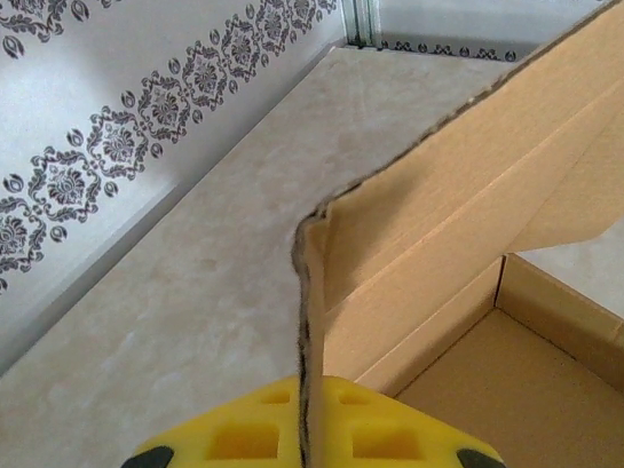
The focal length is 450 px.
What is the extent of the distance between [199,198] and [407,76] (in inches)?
10.90

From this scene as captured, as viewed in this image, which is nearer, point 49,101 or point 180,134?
point 49,101

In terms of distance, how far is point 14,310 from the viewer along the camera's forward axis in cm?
35.9

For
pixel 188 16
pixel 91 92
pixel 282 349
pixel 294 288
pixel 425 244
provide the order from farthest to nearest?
pixel 188 16, pixel 91 92, pixel 294 288, pixel 282 349, pixel 425 244

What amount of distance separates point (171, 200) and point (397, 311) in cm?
34.5

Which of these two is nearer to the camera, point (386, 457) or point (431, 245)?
point (386, 457)

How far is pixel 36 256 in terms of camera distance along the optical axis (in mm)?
363

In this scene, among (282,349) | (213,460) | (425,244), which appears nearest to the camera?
(213,460)

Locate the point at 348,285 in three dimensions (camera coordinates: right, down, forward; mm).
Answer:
(9, 13, 113)

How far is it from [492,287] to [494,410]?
0.070 m

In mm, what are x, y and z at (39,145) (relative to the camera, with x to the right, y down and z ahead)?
(-210, -68, 344)

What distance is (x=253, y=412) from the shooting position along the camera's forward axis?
0.074 meters

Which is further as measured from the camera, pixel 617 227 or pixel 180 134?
pixel 180 134

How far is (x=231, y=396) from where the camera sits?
0.292m

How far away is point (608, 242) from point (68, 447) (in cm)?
39.4

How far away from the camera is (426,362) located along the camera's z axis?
26.3 cm

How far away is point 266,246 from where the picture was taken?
377mm

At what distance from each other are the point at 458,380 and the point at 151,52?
0.366 metres

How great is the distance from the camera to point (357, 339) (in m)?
0.150

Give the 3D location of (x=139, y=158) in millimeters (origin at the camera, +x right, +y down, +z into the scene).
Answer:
(-162, -70, 420)

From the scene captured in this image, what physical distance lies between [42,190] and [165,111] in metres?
0.134

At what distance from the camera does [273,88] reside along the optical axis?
54.7cm

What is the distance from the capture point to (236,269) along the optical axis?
36.6 centimetres
